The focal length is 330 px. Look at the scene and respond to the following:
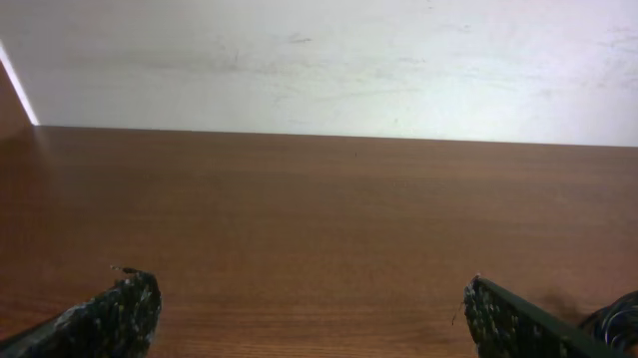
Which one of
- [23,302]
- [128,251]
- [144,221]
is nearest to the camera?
[23,302]

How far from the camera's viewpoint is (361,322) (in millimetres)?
278

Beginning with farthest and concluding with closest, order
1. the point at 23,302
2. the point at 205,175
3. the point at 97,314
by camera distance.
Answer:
1. the point at 205,175
2. the point at 23,302
3. the point at 97,314

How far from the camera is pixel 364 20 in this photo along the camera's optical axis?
526mm

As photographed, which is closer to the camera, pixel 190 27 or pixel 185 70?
pixel 190 27

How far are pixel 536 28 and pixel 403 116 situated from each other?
251mm

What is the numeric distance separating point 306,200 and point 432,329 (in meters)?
0.220

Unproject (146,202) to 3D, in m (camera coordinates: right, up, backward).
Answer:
(-0.222, -0.031, -0.415)

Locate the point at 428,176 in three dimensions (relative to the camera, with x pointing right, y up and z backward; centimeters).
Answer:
(17.0, 0.5, -50.2)

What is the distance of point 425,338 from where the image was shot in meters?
0.267

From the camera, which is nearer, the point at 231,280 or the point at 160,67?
the point at 231,280

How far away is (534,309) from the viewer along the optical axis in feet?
0.243

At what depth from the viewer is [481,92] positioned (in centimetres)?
58.0

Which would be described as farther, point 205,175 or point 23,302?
point 205,175

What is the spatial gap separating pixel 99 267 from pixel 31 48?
0.484m

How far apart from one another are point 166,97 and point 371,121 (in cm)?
38.5

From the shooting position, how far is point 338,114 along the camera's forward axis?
608 millimetres

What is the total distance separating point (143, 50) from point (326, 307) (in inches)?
20.89

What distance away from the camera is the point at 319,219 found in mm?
398

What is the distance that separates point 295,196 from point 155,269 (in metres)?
0.189

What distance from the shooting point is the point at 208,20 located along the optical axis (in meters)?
0.531

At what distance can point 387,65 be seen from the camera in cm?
56.1

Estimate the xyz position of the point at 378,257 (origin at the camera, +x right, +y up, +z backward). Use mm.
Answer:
(64, -84, -345)
